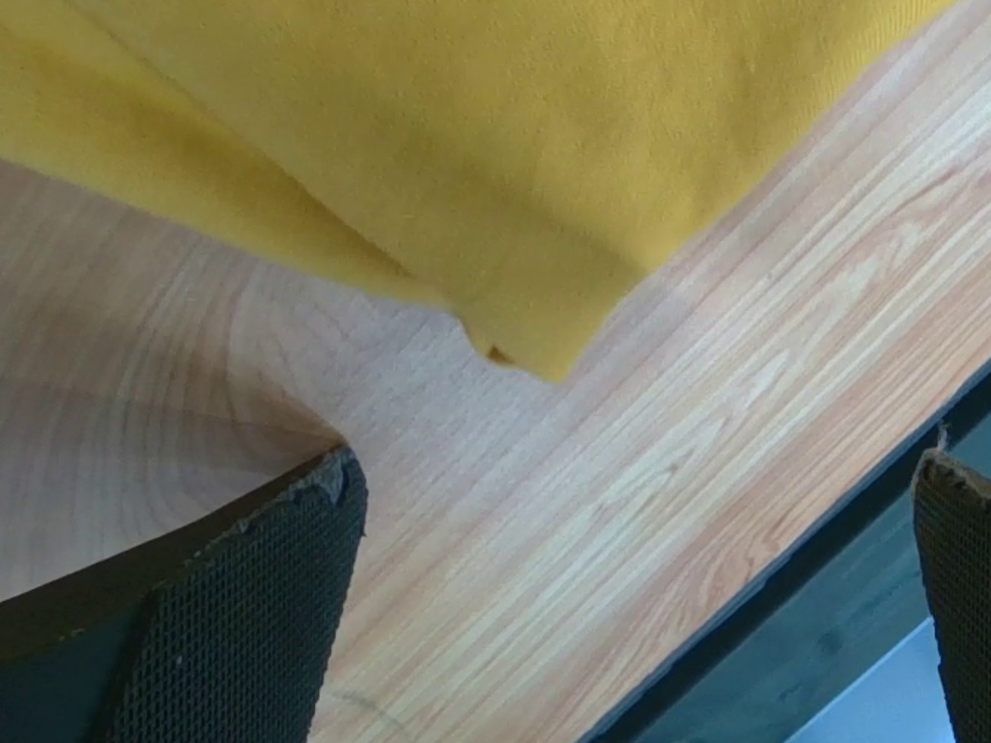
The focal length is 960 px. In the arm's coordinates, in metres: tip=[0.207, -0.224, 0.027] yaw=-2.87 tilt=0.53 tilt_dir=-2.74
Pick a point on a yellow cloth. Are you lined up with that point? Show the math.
Yellow cloth: pixel (428, 42)
Spot straight below the gripper: (563, 369)
Error right in the picture: about -0.016 m
Error up in the picture: about 0.068 m
Picture right, in the arm's axes = (cos(yaw), sin(yaw)) = (cos(-2.87), sin(-2.87)) = (-0.963, -0.268)
Picture up, in the arm's axes = (-sin(yaw), cos(yaw)) = (0.268, -0.963)
Move = error right * picture right + error up * picture up = -0.016 * (-0.963, -0.268) + 0.068 * (0.268, -0.963) = (0.034, -0.061) m
Target = tip + move = (0.207, -0.224) + (0.034, -0.061) = (0.241, -0.285) m
Distance to move = sqrt(0.034^2 + (-0.061)^2) = 0.070 m
Lined up (within 0.02 m)? 0.070 >= 0.02, so no
